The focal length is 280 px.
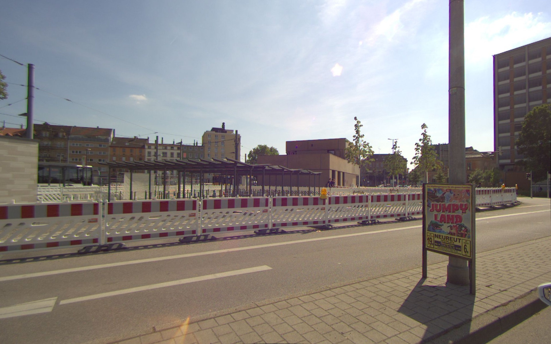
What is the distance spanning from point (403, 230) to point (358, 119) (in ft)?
41.1

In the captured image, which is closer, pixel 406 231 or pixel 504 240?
pixel 504 240

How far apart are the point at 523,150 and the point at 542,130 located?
23.4 feet

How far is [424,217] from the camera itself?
386 cm

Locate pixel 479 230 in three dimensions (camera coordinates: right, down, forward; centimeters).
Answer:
(598, 159, 835)

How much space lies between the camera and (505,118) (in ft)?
261

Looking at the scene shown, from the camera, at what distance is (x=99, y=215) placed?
1315 centimetres

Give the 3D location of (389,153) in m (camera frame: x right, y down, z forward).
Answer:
(11.00, -1.96, 27.89)

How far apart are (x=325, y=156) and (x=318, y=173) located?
1.95m

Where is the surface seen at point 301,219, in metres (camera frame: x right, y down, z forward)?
(0.77, 1.43, 9.22)

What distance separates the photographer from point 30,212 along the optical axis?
569 cm

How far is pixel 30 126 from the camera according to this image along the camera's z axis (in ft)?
46.6

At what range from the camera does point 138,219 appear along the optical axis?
462 inches

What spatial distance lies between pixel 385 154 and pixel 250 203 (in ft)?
76.5

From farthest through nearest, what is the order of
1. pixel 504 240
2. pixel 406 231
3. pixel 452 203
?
pixel 406 231
pixel 504 240
pixel 452 203

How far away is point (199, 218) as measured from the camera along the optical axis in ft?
34.8

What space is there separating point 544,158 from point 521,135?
17.8 feet

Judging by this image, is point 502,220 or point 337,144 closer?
point 502,220

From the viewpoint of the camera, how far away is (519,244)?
571 centimetres

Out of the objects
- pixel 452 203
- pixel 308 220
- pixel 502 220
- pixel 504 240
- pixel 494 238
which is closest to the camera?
pixel 452 203

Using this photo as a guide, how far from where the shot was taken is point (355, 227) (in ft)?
29.2

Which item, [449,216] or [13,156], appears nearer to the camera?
[449,216]

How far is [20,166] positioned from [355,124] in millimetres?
17805
